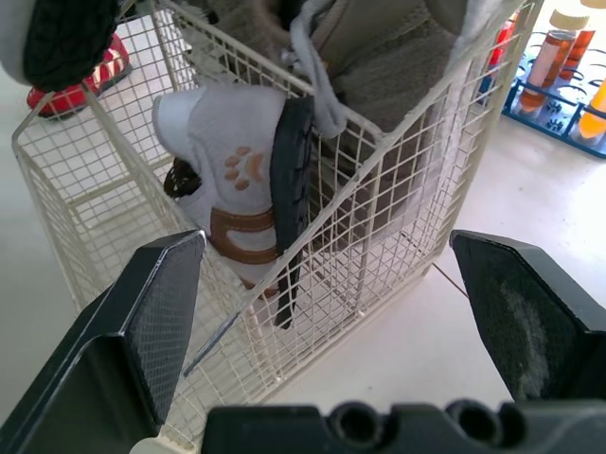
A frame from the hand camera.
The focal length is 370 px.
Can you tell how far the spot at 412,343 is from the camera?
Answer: 27.2 cm
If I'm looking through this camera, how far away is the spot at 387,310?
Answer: 29.0 cm
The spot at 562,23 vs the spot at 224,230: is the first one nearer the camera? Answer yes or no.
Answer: no
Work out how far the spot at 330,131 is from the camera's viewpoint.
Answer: 15.4 cm
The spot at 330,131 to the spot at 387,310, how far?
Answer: 18.2 cm
